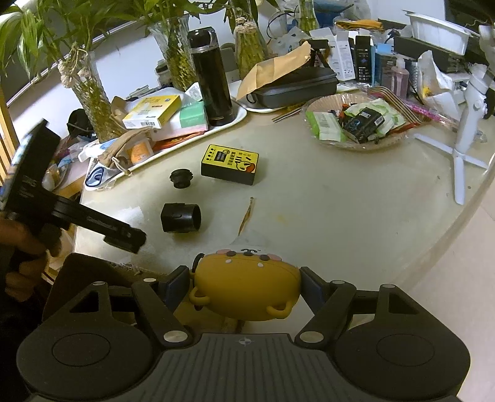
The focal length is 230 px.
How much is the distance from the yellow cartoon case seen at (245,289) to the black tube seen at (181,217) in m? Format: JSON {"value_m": 0.216}
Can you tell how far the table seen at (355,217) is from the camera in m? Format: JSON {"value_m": 0.293}
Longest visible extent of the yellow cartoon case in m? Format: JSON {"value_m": 0.054}
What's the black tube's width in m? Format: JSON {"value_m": 0.057}
